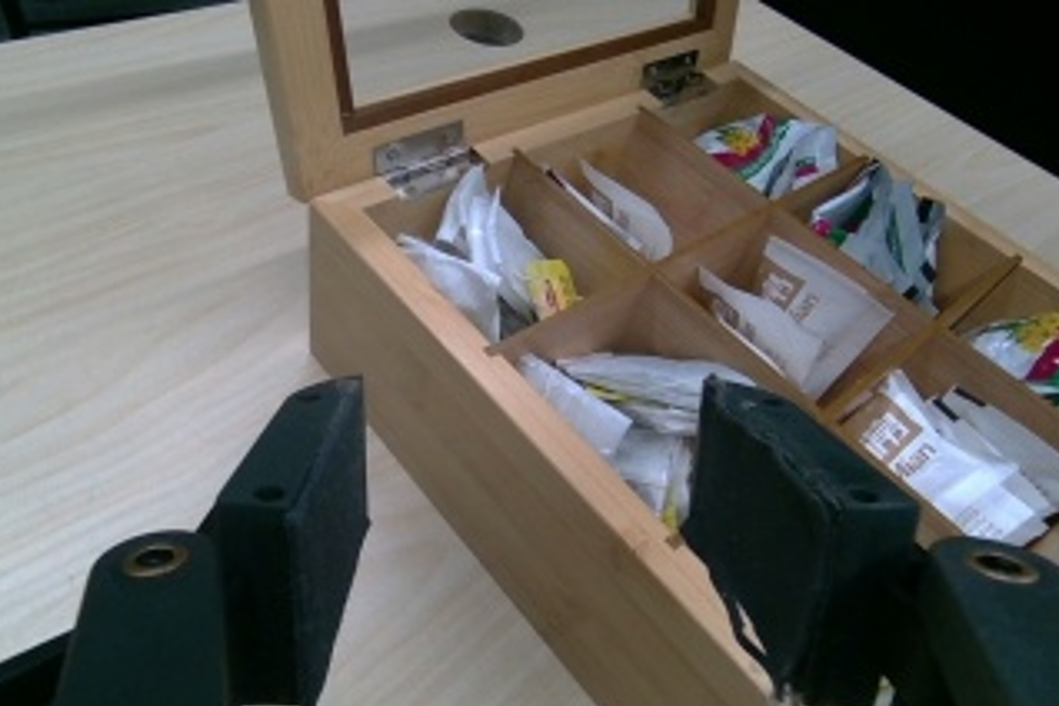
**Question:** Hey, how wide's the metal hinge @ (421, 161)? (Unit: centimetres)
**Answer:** Something like 2.0 centimetres.

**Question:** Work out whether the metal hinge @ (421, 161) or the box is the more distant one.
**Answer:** The box is further away.

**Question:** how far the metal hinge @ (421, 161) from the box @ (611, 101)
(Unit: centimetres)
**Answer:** I'd say 9.7 centimetres.

